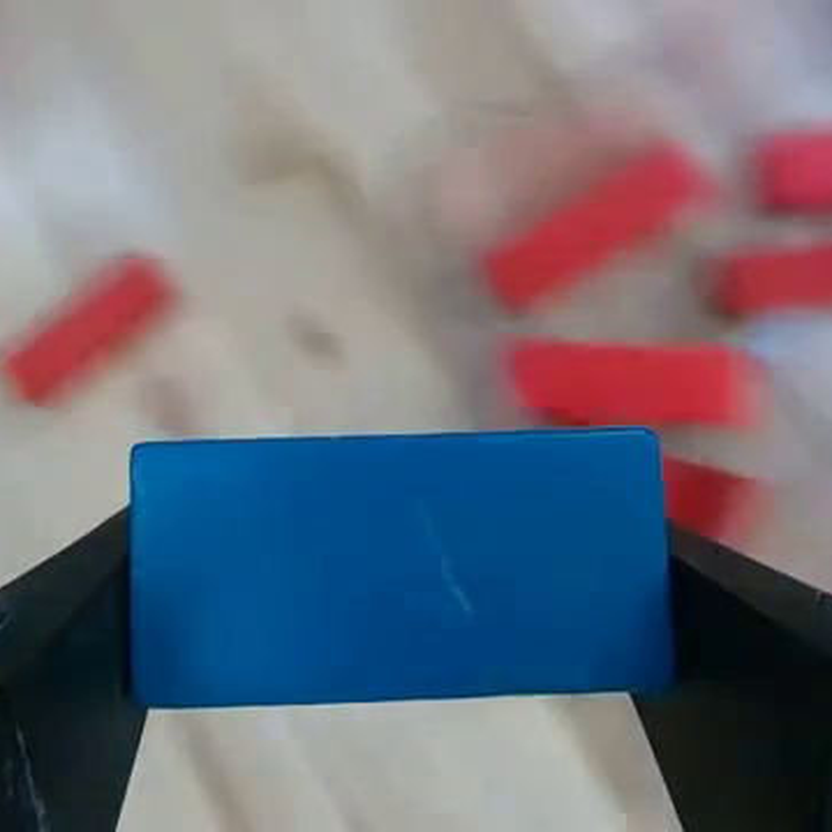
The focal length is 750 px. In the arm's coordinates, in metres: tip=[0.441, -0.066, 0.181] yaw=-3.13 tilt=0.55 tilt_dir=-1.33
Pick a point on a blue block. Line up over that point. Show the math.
Blue block: pixel (400, 567)
Going straight down, the gripper lands at: (399, 537)
Gap right in the picture ≈ 0.002 m
Gap up in the picture ≈ -0.003 m
Picture right, in the arm's axes = (cos(yaw), sin(yaw)) = (cos(-3.13), sin(-3.13)) = (-1.000, -0.012)
Picture up, in the arm's axes = (-sin(yaw), cos(yaw)) = (0.012, -1.000)
Move = gap right * picture right + gap up * picture up = 0.002 * (-1.000, -0.012) + (-0.003) * (0.012, -1.000) = (-0.002, 0.003) m
Target = tip + move = (0.441, -0.066) + (-0.002, 0.003) = (0.439, -0.063) m
Length of the move = sqrt((-0.002)^2 + 0.003^2) = 0.004 m
Lined up before moving (within 0.02 m)? 0.004 < 0.02, so yes
